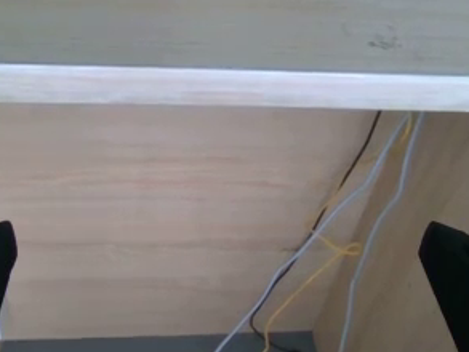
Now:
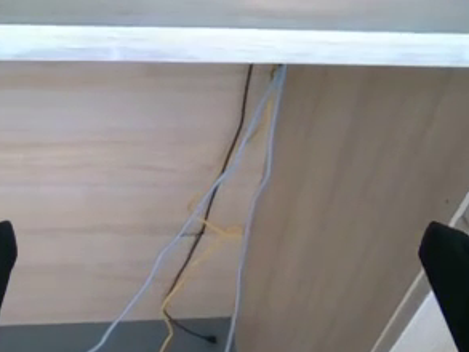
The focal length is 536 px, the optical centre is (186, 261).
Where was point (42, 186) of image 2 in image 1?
[155, 201]
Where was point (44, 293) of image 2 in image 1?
[133, 307]
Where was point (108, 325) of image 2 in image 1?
[191, 338]
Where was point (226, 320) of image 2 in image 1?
[309, 334]
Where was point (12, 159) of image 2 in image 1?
[131, 174]
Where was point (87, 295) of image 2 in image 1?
[175, 308]
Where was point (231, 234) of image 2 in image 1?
[333, 250]
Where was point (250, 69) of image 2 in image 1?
hidden
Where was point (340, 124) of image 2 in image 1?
out of view
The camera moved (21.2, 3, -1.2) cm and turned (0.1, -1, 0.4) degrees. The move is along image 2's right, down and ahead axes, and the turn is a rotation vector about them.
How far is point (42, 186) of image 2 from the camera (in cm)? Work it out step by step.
Match in image 1: (155, 201)
Lens distortion: small
Corrected for the turn = (155, 201) rotated by (-0.1, 1, -0.4) degrees = (164, 202)
Disparity in x = 164 - 42 = 122 px
Pixels from centre = 164 - 186 = -22 px
Depth = (focal length × move right - pixels from centre × move ahead) / disparity = (536 × 21.2 - (-22) × (-1.2)) / 122 = (11363.2 - 26.4) / 122 = 11336.8 / 122 = 92.9 cm
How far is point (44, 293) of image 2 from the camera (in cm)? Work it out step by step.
Match in image 1: (133, 307)
Lens distortion: small
Corrected for the turn = (133, 307) rotated by (-0.1, 1, -0.4) degrees = (143, 308)
Disparity in x = 143 - 44 = 99 px
Pixels from centre = 143 - 186 = -43 px
Depth = (focal length × move right - pixels from centre × move ahead) / disparity = (536 × 21.2 - (-43) × (-1.2)) / 99 = (11363.2 - 51.6) / 99 = 11311.6 / 99 = 114.3 cm
